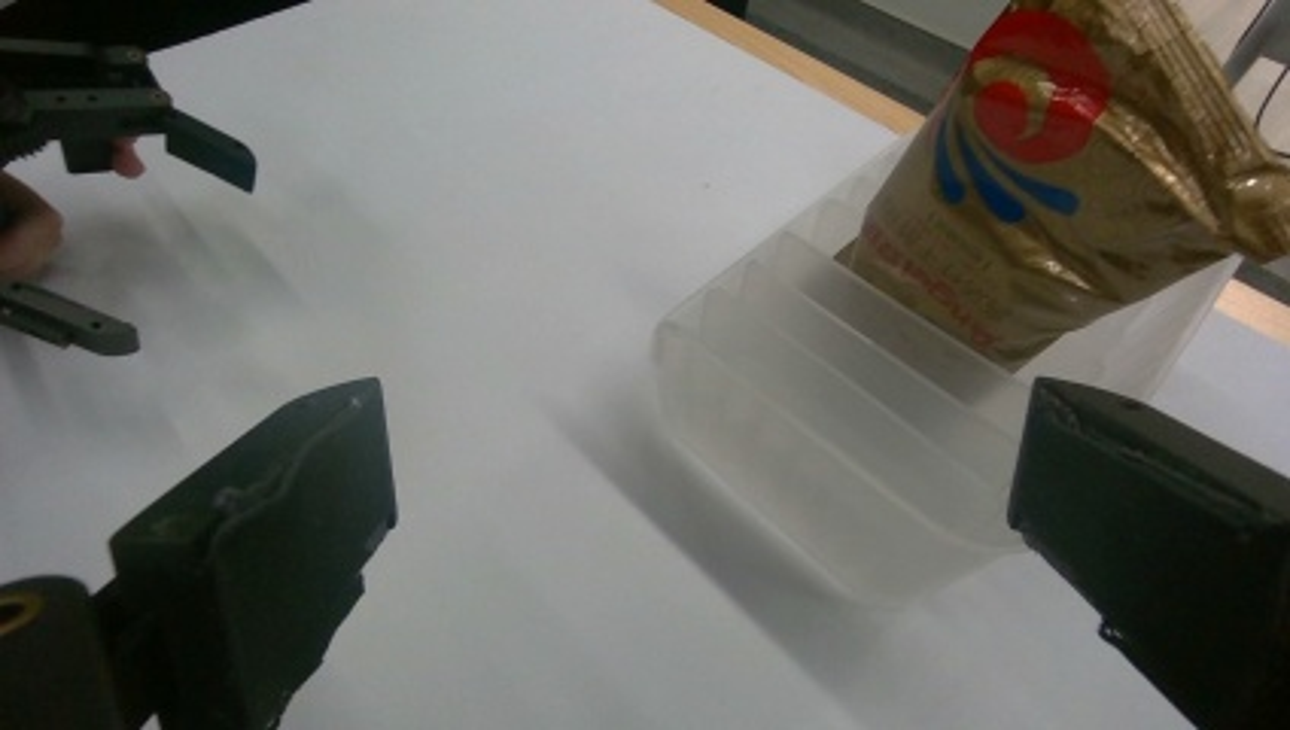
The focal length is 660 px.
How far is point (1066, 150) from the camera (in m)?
0.17
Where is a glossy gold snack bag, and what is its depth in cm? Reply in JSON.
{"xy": [1090, 174], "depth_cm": 16.8}
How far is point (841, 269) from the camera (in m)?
0.26
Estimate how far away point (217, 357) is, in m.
0.31
